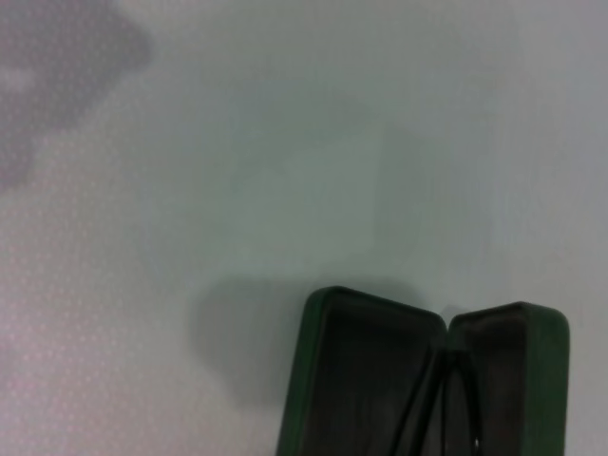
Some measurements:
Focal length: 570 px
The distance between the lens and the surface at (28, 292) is 209 mm.
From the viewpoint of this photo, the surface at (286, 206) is 262 mm away.
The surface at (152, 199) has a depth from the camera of 234 mm.
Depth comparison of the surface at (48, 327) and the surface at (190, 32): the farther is the surface at (190, 32).
